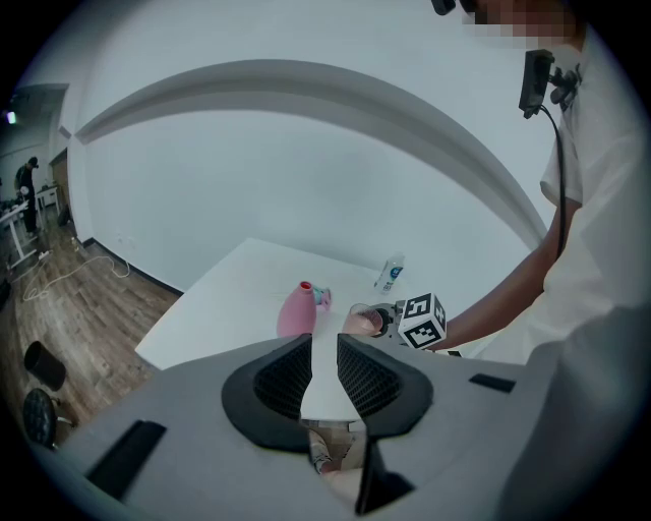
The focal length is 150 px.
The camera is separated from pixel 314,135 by 20.9 inches.
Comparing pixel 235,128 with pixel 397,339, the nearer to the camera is pixel 397,339.
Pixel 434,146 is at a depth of 20.1 inches.
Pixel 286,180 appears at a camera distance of 24.3 inches.
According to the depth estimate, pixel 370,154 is 21.9 inches from the camera.
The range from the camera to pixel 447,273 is 31.1 inches.
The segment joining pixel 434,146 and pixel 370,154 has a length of 12.4 inches.
